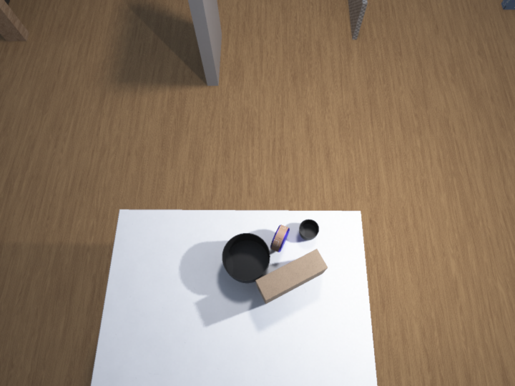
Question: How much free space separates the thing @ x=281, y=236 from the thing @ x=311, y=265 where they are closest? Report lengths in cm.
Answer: 5.3

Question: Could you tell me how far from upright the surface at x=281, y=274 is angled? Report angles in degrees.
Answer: 90

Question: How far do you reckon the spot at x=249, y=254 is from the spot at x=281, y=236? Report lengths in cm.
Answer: 13.5

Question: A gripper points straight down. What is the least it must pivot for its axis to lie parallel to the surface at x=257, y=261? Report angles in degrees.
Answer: 90

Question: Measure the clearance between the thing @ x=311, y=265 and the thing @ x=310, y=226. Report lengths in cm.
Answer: 4.8

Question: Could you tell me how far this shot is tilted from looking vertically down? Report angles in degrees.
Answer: 22

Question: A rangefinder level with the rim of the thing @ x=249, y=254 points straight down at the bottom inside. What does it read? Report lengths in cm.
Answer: 7.4

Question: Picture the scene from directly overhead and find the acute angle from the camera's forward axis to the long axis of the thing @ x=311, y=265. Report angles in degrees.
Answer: 66

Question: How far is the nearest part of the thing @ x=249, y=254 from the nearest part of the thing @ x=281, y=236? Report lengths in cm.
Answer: 0.9

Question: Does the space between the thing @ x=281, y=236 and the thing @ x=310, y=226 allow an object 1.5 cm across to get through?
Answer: Yep

